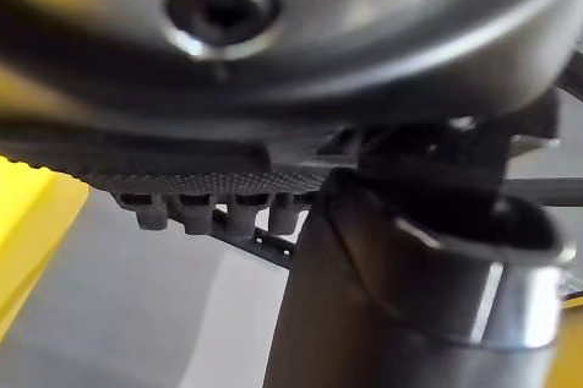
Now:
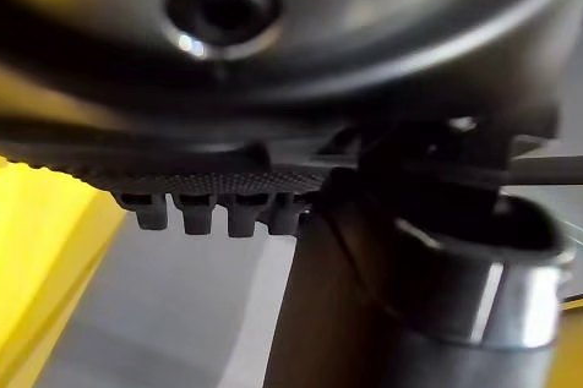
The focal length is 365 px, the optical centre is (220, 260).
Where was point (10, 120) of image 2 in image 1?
on the gripper
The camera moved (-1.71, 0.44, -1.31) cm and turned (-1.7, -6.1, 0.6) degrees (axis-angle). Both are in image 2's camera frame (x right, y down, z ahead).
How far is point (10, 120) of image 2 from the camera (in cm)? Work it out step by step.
Same point in image 1: it moves with the camera, so can't triangulate
Estimated depth: about 5.3 cm
